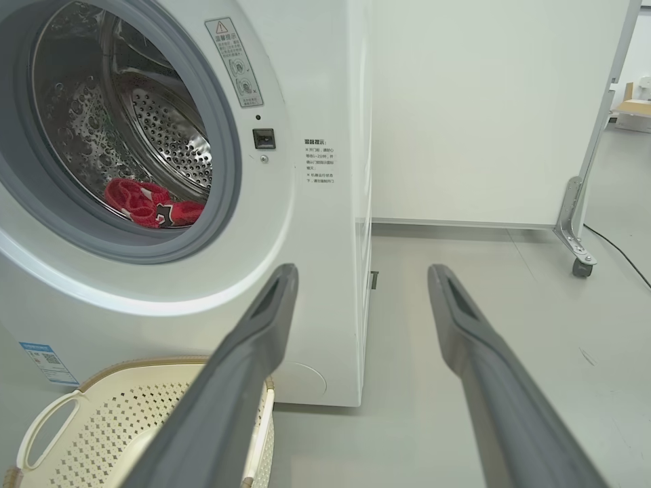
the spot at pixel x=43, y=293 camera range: 46.9 cm.
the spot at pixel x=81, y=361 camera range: 54.1 cm.
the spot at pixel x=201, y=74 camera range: 30.4 cm.
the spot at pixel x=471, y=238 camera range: 98.1 cm.
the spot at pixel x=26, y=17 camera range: 33.5 cm.
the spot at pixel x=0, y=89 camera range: 36.8 cm.
